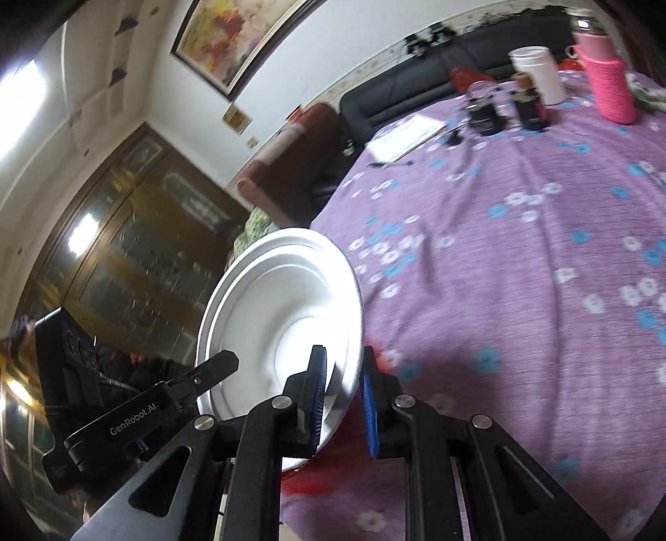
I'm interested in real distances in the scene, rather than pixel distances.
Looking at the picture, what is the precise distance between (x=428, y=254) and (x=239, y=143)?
2.792m

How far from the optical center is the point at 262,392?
0.170 metres

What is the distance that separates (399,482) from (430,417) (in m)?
0.145

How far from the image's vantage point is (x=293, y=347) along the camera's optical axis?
0.175 m

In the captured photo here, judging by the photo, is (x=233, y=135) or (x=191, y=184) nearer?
(x=233, y=135)

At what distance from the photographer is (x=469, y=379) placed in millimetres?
175

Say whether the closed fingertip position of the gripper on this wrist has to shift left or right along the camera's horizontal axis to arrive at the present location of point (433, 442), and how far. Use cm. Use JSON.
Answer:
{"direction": "right", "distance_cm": 2.4}

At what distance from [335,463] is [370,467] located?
0.126 feet

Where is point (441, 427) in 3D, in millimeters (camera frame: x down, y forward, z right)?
(41, 63, 30)

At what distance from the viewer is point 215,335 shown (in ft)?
0.581

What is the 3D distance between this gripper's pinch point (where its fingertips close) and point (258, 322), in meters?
0.085

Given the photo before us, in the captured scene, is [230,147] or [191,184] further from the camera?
[191,184]

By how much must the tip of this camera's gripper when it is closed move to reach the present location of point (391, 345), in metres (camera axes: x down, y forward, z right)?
(0.022, 0.118, 0.049)

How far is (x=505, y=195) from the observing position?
24.4 centimetres

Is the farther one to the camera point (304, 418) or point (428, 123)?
point (428, 123)

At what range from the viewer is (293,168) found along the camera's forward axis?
4.545ft

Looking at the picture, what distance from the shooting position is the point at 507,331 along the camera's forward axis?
17.4cm

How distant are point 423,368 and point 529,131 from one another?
390 mm

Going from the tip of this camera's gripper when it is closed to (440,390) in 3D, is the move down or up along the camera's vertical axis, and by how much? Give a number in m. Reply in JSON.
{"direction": "down", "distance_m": 0.049}

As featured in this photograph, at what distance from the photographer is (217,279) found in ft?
9.868

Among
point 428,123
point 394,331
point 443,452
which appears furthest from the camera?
point 428,123

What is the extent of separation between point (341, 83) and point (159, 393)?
2013mm

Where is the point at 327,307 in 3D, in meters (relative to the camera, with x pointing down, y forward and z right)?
(0.014, 0.163, -0.008)

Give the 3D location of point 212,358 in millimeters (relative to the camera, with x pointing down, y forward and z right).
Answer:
(48, 153, -86)

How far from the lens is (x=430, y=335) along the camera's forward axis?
0.224 m

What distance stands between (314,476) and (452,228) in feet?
1.015

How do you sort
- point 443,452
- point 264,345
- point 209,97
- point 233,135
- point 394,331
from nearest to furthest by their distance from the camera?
point 443,452
point 264,345
point 394,331
point 209,97
point 233,135
